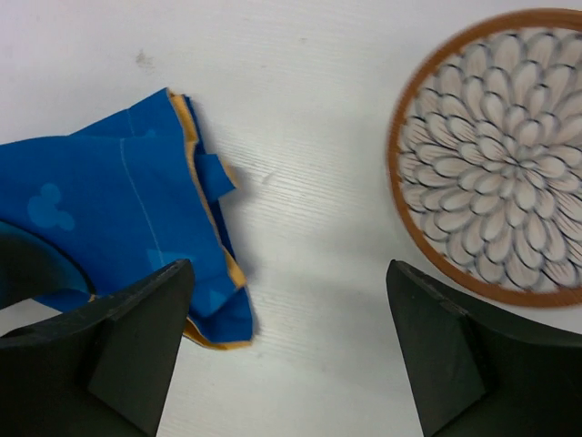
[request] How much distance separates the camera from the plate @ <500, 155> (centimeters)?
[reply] 26.9 cm
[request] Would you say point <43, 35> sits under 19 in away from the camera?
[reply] yes
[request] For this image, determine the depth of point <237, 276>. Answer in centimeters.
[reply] 26.8 cm
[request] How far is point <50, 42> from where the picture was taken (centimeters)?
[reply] 31.7 cm
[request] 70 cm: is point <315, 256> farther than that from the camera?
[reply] no
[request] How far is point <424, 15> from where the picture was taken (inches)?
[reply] 11.1 in
